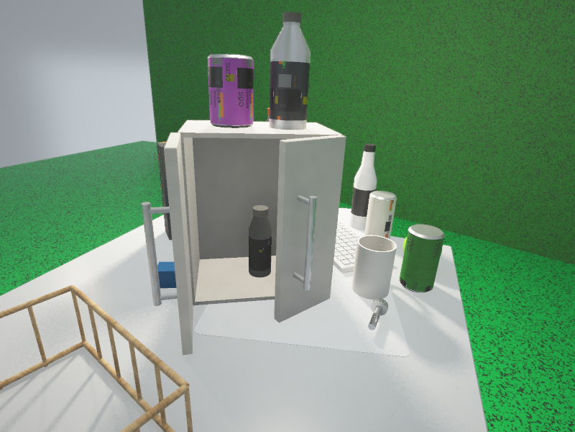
Operator: Which is the more distant of the spot at pixel (366, 245) and the can seen at (231, 91)?
Robot: the spot at pixel (366, 245)
Operator: Which is the more distant of the bottle seen at (290, 76) and the spot at pixel (572, 82)?
Robot: the spot at pixel (572, 82)
Operator: Which is the more distant of the spot at pixel (319, 325) and the spot at pixel (300, 370)?
Robot: the spot at pixel (319, 325)
Operator: Which is the more distant of the spot at pixel (381, 255) and the spot at pixel (223, 382)?
Robot: the spot at pixel (381, 255)
Operator: Which is the more distant of the spot at pixel (69, 289) and the block seen at (167, 274)?
Robot: the block seen at (167, 274)
Operator: Please give distance of the block seen at (167, 274) from the can seen at (231, 91).
Robot: ~35 centimetres
